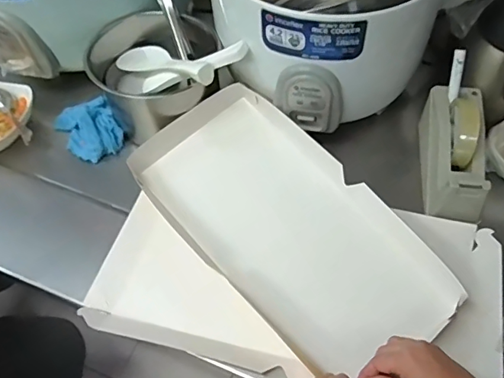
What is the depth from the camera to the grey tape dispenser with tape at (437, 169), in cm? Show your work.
Edges: (446, 87), (455, 221)
Real span across the line of sight ≈ 19.8 cm
Span in the image = √((455 - 446)² + (221 - 87)²) = 134 px
Focal length ≈ 460 px
Distance from the camera = focal length · real span / span in the image = 460 · 19.8 / 134 = 68.0 cm
